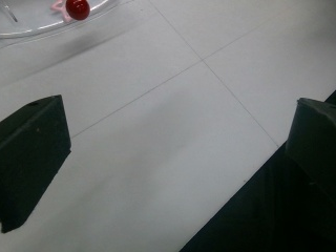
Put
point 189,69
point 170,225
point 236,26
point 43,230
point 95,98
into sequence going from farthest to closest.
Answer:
point 236,26
point 189,69
point 95,98
point 170,225
point 43,230

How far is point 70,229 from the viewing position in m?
0.14

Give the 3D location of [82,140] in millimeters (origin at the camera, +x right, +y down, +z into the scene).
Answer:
(-62, 10, 164)

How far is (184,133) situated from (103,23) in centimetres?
12.6

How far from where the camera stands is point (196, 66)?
21.7 cm

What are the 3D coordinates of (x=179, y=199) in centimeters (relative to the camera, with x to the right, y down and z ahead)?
(0.8, 5.4, 16.6)

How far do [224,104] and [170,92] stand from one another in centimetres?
5.1

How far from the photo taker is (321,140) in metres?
0.07

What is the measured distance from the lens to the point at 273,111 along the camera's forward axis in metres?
0.22

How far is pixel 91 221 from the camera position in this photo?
5.73 inches

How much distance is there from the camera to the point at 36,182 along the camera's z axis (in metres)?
0.07

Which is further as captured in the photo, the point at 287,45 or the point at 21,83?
the point at 287,45

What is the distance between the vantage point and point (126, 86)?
0.19m

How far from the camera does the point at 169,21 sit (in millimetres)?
230

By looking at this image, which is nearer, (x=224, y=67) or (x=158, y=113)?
(x=158, y=113)

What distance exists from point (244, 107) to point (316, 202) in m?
0.10

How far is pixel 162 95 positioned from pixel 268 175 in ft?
0.37
